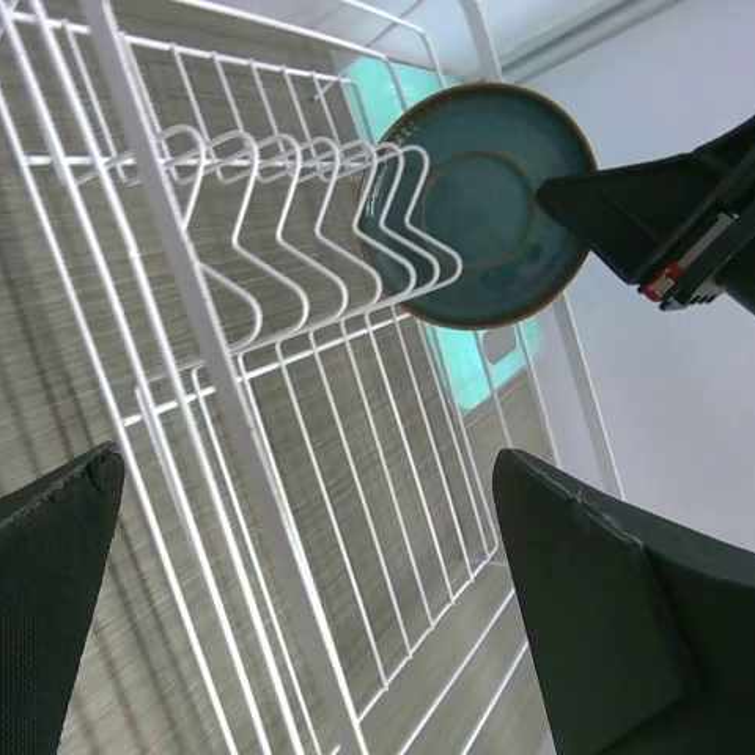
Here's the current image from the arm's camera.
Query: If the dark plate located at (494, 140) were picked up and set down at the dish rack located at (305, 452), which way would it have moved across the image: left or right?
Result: left
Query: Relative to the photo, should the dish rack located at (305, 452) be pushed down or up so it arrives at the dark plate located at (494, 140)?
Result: up
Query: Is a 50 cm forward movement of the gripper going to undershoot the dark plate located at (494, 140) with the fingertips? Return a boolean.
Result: false
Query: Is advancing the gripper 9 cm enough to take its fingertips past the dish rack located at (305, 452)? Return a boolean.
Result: false
